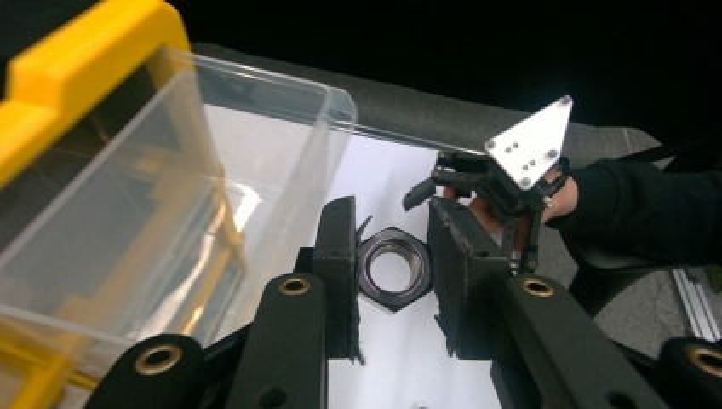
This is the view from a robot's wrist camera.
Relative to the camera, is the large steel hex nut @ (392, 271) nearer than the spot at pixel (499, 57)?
yes
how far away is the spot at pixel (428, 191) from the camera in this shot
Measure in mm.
382 mm
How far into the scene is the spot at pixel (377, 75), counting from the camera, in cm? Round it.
152 cm
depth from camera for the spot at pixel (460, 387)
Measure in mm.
368 mm
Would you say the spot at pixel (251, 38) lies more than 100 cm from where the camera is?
yes
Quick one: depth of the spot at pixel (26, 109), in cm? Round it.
11 cm
